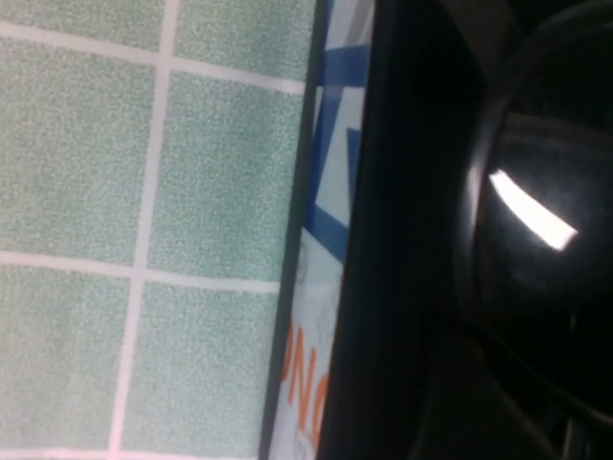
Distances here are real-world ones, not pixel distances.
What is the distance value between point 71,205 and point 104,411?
0.171ft

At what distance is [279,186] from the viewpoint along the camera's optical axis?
149 mm

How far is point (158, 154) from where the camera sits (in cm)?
14.2

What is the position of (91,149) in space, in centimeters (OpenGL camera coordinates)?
(-4.8, 1.8, -13.9)

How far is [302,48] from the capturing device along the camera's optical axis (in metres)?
0.14

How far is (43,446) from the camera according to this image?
0.15 meters

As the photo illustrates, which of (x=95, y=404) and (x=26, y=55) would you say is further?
(x=95, y=404)

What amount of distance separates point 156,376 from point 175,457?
23 millimetres

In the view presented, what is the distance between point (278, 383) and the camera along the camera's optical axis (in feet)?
0.53

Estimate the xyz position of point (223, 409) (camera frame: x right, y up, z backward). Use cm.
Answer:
(-2.2, -4.7, -16.0)

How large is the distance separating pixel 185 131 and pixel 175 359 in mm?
57

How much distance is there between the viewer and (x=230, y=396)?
0.16 meters

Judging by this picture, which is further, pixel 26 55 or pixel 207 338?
pixel 207 338

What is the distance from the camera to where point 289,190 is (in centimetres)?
15.0

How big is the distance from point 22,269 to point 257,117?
64 mm

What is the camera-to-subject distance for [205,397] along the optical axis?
0.518 feet

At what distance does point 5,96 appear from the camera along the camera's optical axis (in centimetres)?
13.3

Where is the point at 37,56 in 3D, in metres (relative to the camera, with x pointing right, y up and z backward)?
(-0.057, 0.037, -0.132)

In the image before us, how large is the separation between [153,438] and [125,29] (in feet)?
0.33
